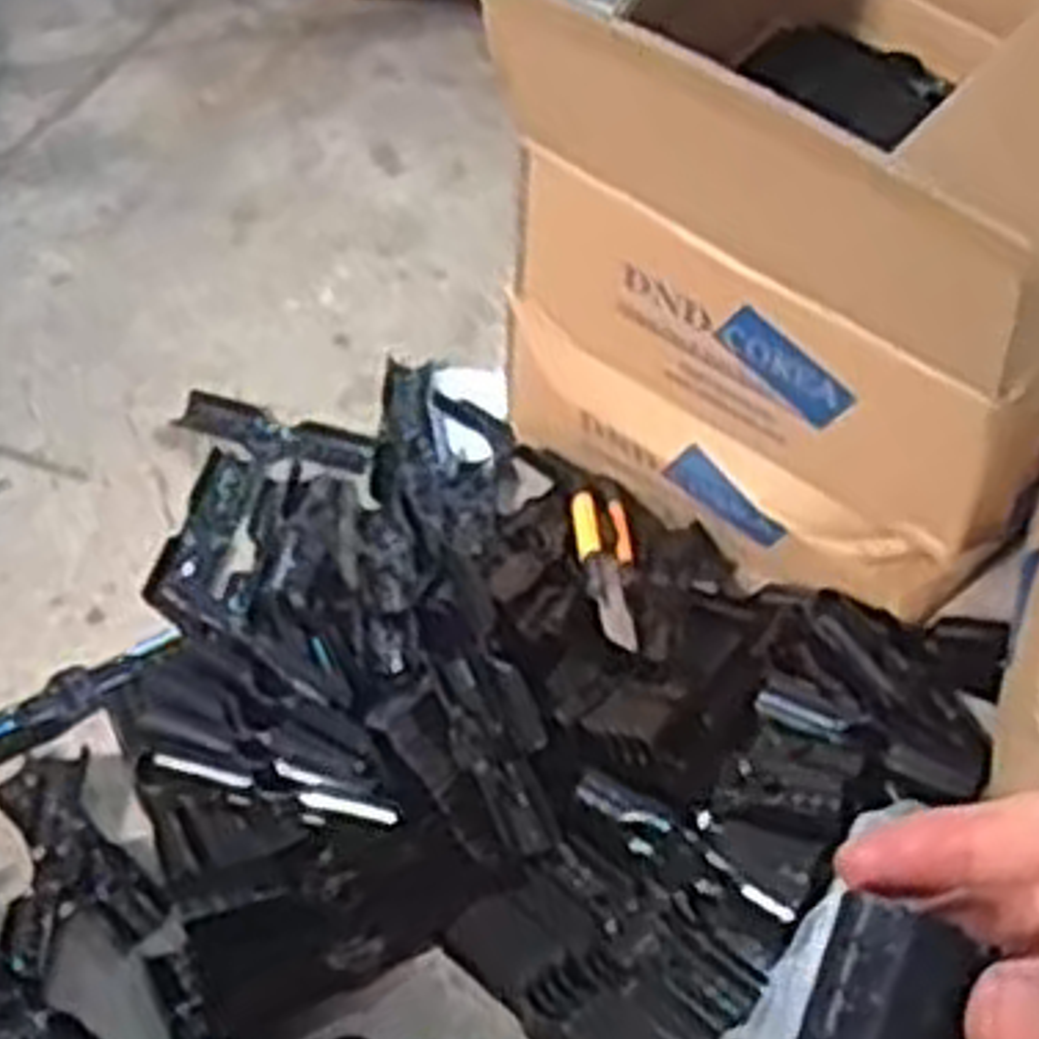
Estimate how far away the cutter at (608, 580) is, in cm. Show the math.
Opposite edges: (592, 490), (620, 648)
Real span parallel to the image plane ≈ 9.2 cm
Span in pixels = √((620 - 592)² + (648 - 490)²) = 160 px
Focal length ≈ 1720 px
Depth = focal length × real span / span in pixels = 1720 × 9.2 / 160 = 98.9 cm
